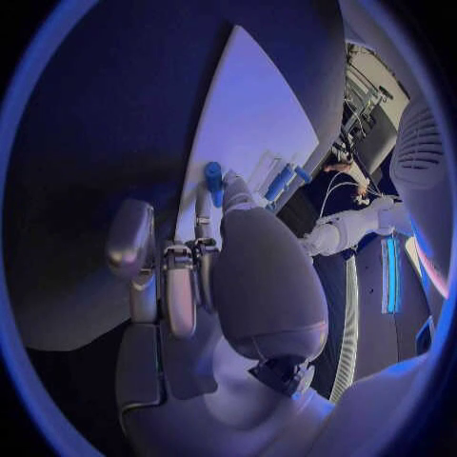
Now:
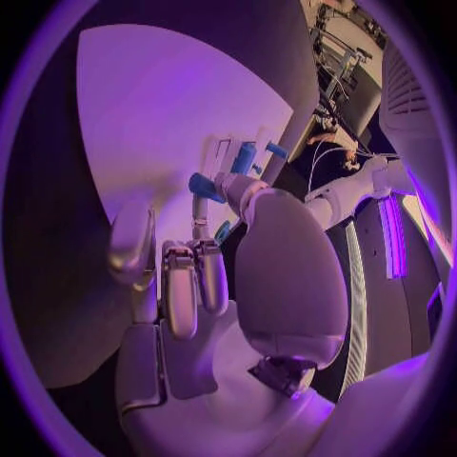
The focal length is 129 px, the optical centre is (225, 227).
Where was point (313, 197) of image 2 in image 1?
[324, 222]
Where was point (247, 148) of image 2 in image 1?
[288, 167]
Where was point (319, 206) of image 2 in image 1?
[328, 231]
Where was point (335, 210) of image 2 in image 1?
[342, 238]
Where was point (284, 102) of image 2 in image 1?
[313, 132]
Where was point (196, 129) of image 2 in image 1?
[260, 144]
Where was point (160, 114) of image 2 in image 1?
[247, 125]
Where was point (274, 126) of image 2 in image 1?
[304, 152]
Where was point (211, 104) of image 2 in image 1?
[274, 128]
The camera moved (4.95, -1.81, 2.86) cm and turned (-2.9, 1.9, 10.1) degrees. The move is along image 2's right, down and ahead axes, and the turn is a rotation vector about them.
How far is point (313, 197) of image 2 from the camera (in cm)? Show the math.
Match in image 1: (324, 222)
Lens distortion: too large to triangulate
Estimated depth ≈ 35.4 cm
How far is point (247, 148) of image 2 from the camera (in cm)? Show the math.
Match in image 1: (288, 167)
Lens distortion: too large to triangulate
Estimated depth ≈ 14.8 cm
